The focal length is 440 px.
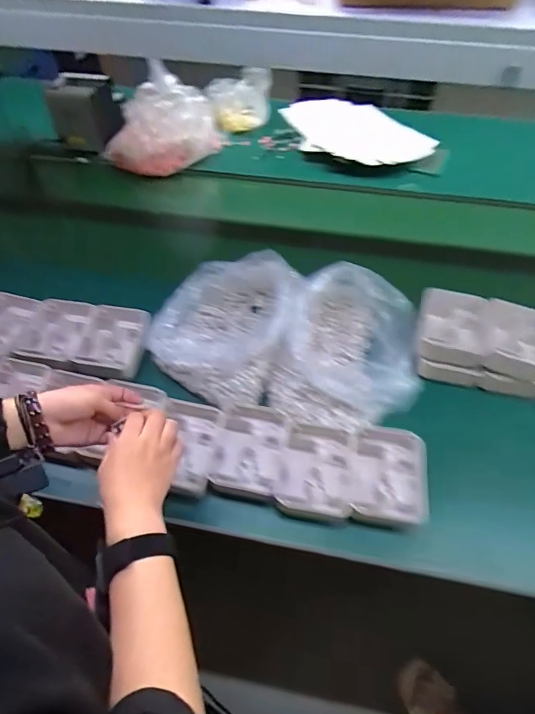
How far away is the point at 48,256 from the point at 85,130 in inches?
14.14

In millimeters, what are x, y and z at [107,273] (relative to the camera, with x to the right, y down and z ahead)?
(-418, -218, 1138)

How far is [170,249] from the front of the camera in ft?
3.523

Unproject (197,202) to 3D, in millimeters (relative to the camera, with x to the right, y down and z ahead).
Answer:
(-189, -414, 1170)

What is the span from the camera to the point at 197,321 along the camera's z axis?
2.537 ft

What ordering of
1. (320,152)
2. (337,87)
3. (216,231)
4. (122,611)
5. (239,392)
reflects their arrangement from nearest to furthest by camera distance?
(122,611) → (239,392) → (216,231) → (320,152) → (337,87)

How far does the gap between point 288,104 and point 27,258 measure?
0.852 m

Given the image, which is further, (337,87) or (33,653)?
(337,87)

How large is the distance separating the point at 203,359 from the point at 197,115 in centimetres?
72.1

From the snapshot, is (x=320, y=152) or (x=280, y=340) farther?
(x=320, y=152)

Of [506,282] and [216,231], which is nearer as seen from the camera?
[506,282]

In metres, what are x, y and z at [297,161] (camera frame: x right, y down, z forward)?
(0.079, -0.515, 1.151)

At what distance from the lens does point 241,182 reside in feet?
3.630

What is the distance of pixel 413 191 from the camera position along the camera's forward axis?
3.481ft

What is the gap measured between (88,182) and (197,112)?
385 mm

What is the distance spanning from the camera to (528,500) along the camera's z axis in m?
0.705

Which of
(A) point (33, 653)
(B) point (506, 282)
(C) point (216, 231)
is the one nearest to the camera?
(A) point (33, 653)

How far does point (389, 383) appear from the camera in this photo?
652mm

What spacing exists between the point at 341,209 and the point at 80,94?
75.2 centimetres

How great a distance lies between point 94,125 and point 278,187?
536 mm

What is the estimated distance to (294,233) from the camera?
3.212 feet

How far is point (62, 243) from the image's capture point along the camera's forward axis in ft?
3.650

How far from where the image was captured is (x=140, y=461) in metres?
0.475
